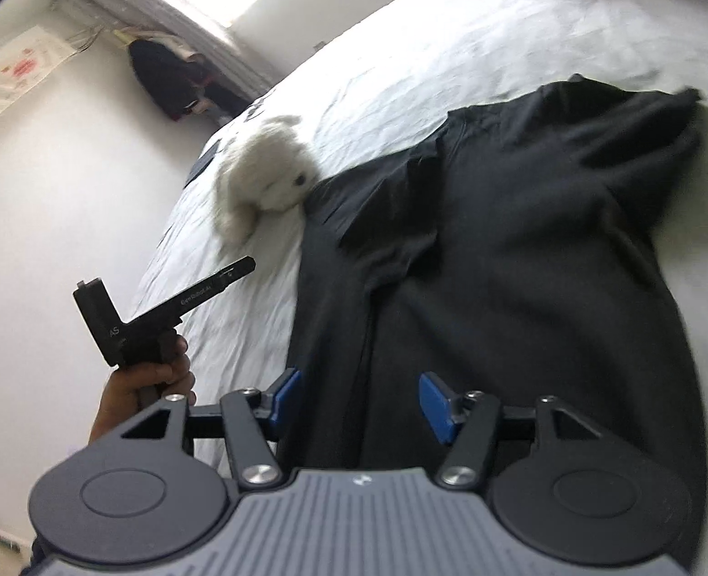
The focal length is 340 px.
pixel [359, 6] distance to camera = 1.6 meters
deeper object, pixel [325, 274] vs pixel [137, 248] = pixel [137, 248]
d(pixel [144, 212], pixel [232, 111]) = 1.0 meters
pixel [509, 33] depth value = 0.4 meters
depth at pixel [232, 111] = 2.2 meters
deeper object, pixel [224, 168] vs pixel [144, 212] = pixel [144, 212]
spatial distance pixel [224, 168] to pixel [325, 274] = 0.4 meters
